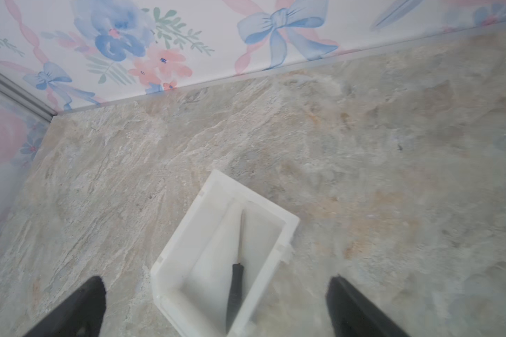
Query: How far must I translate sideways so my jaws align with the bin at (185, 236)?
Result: left: 5.3 centimetres
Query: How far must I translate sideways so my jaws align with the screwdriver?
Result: right: 0.9 centimetres
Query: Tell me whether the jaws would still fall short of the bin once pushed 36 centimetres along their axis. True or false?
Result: false
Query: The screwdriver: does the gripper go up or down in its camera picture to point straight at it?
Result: down
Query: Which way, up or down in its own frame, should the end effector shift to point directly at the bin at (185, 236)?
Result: down
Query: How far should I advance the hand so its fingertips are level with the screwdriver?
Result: 13.6 centimetres
